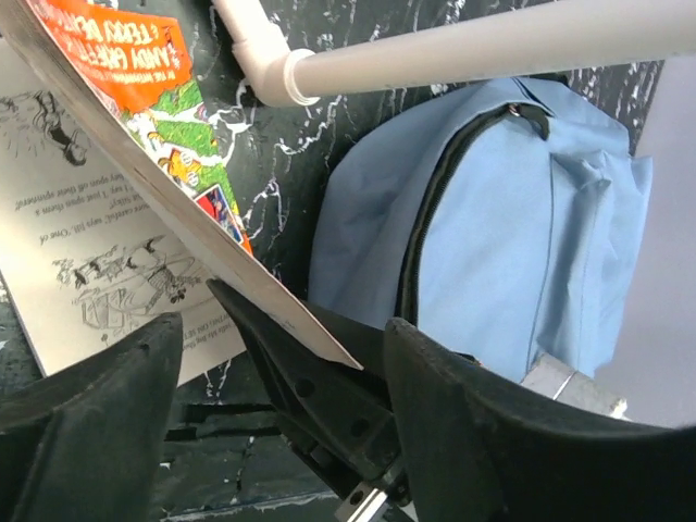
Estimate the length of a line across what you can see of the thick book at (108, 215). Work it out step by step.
Physical size ≈ 13.8 cm
Edges: (1, 272), (220, 156)
Size in pixels = sqrt((220 - 1)^2 + (272 - 156)^2) = 248 px
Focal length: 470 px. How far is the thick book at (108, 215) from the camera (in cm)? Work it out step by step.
Depth = focal length * physical size / size in pixels = 470 * 13.8 / 248 = 26.2 cm
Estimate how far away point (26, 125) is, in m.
0.25
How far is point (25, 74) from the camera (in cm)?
24.4
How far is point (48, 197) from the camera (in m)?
0.26
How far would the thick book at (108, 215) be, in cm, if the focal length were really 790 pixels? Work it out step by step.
Depth = focal length * physical size / size in pixels = 790 * 13.8 / 248 = 44.0 cm
